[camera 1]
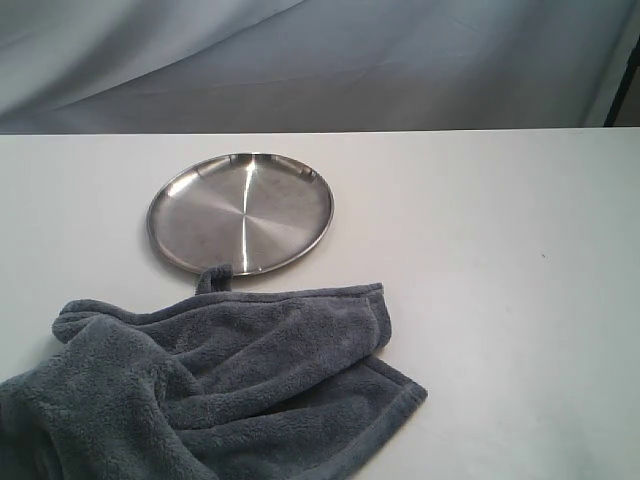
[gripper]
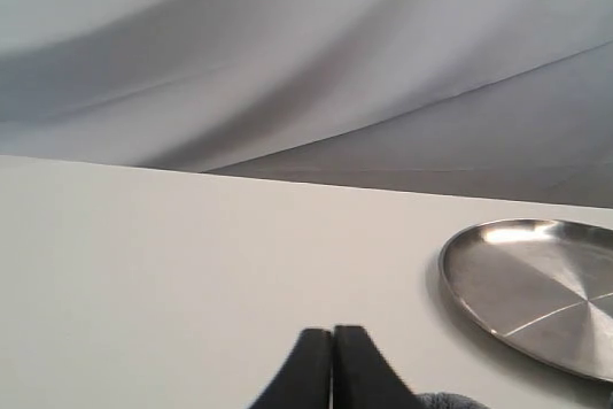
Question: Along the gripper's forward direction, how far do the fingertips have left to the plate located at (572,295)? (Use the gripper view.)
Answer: Approximately 34.9 cm.

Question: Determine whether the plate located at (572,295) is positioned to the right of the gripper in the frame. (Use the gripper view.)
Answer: Yes.

